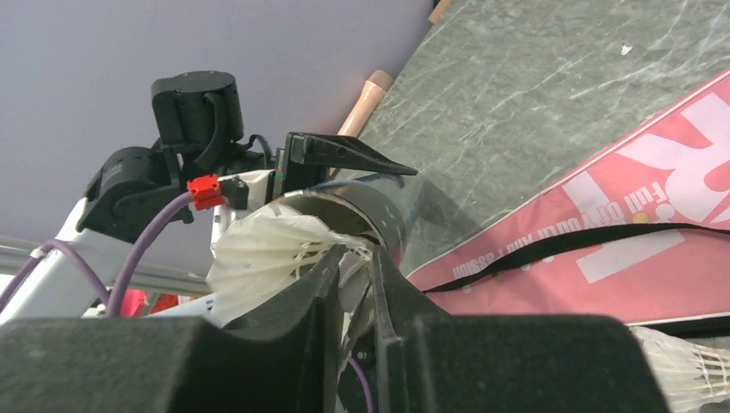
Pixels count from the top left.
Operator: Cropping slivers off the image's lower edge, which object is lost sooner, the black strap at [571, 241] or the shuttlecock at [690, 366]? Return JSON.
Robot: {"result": "the shuttlecock"}
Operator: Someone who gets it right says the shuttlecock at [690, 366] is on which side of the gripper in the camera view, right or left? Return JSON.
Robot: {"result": "right"}
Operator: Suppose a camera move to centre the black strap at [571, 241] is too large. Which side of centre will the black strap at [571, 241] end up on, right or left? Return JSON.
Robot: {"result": "left"}
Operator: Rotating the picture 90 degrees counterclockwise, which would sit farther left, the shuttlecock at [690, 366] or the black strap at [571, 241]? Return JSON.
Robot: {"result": "the black strap"}
